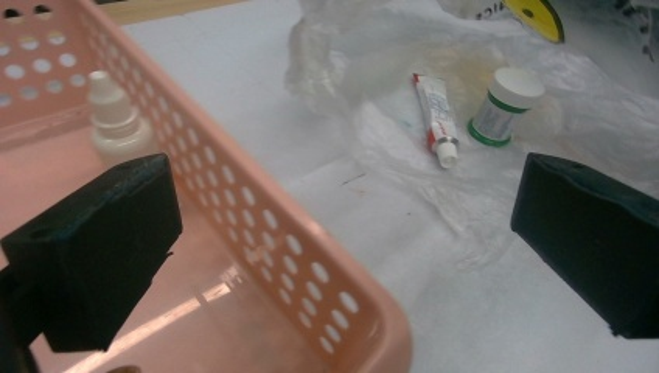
Q: Check if the spot at 594,258 is closer to camera than the tube @ 432,117. (Y/N)
A: Y
Q: Check if the spot at 380,28 is closer to camera than the spot at 261,215. (Y/N)
A: N
Q: Check if the spot at 412,171 is closer to camera than the spot at 358,277. (Y/N)
A: N
